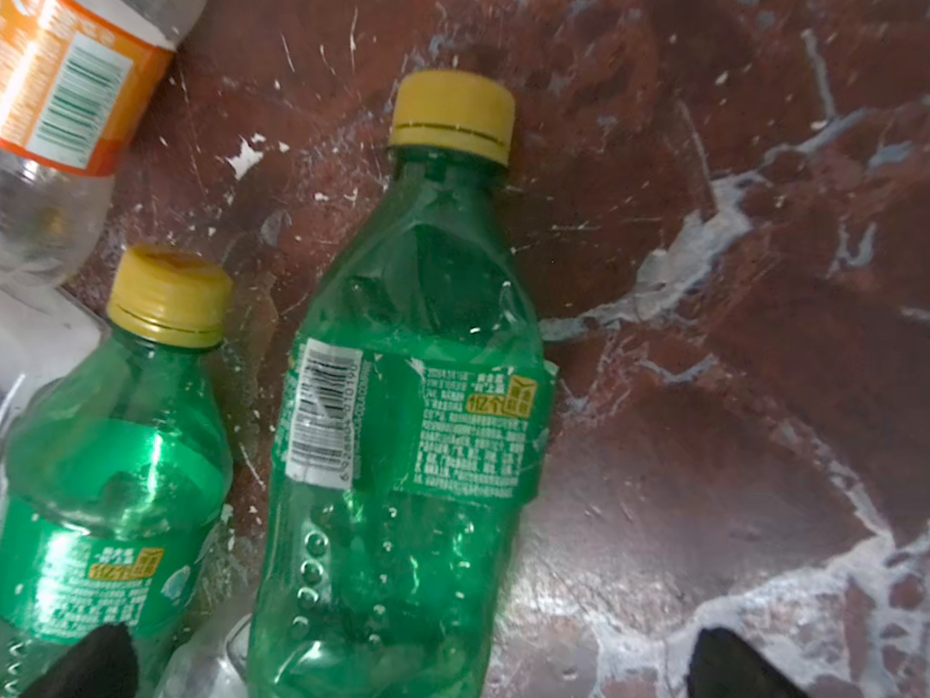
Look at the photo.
Query: Quick check: fingertips to the green bottle, along the approach axis, how far? Round it.
Result: 5 cm
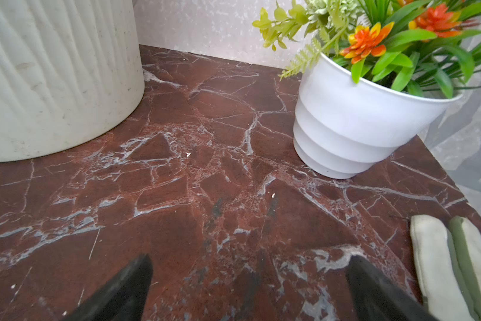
Query: Quick check: fingertips to the glove at (462,272), along the approach axis, how far? Round it.
Result: 4 cm
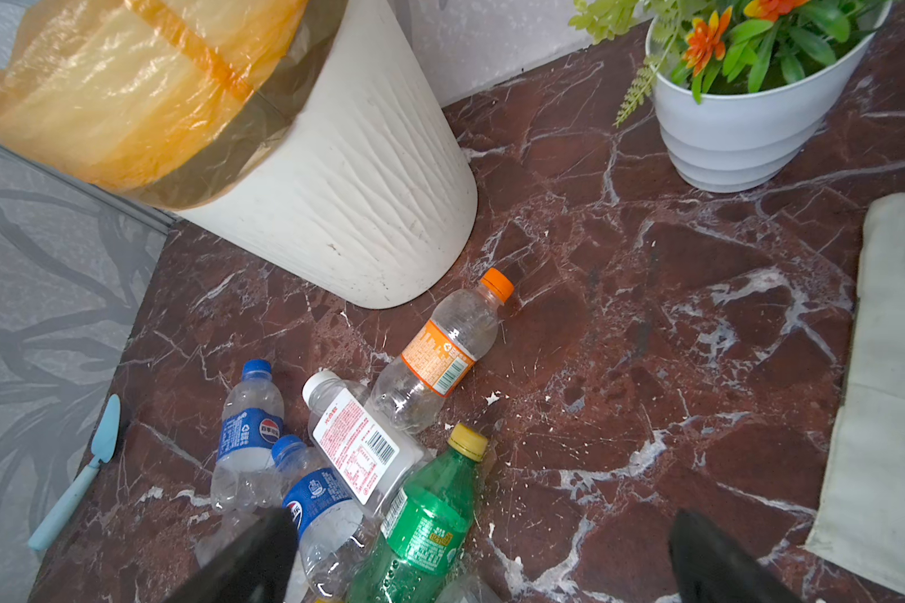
Query: Quick check: fingertips to the green bottle at (420,529), along the approach axis, how far? Round it.
Result: 12 cm
